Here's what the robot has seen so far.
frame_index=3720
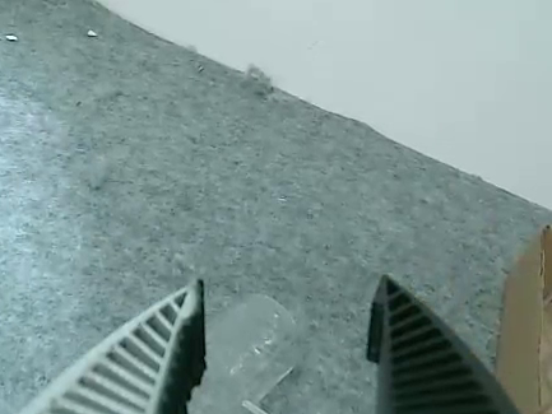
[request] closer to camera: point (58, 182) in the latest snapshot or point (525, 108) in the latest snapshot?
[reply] Going with point (58, 182) in the latest snapshot.
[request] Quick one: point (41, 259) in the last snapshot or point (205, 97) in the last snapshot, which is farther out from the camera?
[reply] It's point (205, 97) in the last snapshot.
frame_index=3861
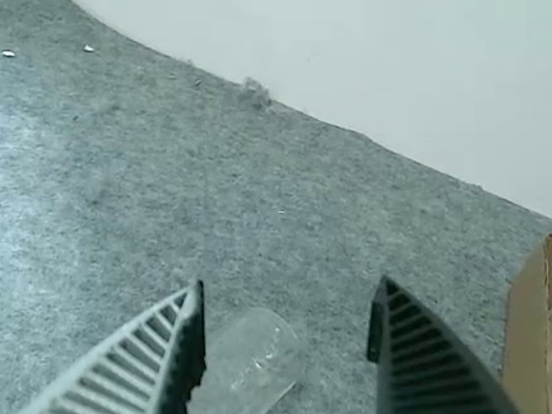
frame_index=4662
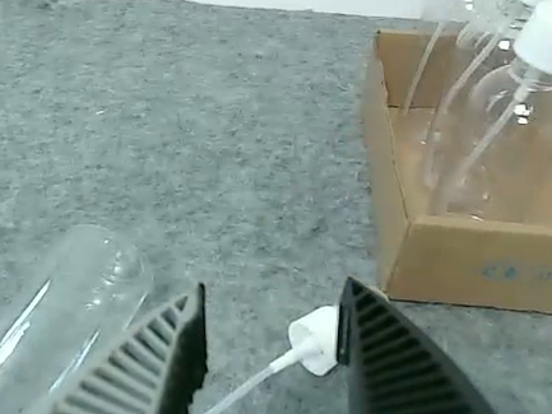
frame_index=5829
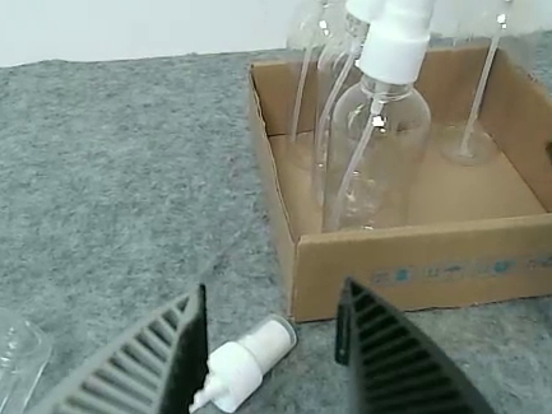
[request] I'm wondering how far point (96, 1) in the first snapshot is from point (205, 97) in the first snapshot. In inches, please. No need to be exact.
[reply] About 7 in apart.
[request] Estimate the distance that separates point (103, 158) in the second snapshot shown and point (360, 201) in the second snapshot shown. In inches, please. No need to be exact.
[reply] It comes to 8 in.
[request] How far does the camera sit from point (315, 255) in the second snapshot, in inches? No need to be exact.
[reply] Its depth is about 15 in.
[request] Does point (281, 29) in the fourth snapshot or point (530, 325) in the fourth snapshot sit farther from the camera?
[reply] Point (281, 29) in the fourth snapshot is further away.
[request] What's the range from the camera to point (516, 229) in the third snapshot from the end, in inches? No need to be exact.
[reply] Roughly 18 in from the viewpoint.
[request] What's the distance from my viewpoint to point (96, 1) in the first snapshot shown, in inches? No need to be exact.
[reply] Around 23 in.
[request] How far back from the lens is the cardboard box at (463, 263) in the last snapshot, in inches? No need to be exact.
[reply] It's about 10 in away.
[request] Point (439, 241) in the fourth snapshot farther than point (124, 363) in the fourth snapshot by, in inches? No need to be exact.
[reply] by 6 in
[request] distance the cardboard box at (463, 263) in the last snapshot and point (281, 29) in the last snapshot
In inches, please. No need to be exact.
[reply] It comes to 11 in.
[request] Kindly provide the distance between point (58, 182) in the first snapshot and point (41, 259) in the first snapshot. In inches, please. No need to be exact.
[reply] I'd say 3 in.
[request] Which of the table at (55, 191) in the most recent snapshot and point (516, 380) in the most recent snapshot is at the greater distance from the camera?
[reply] The table at (55, 191) in the most recent snapshot, it's more distant.
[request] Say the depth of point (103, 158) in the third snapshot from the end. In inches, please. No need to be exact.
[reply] 16 in.
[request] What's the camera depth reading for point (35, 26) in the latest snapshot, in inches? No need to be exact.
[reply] Estimated at 17 in.
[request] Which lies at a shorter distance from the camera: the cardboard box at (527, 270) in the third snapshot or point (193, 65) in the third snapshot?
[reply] The nearer one is the cardboard box at (527, 270) in the third snapshot.
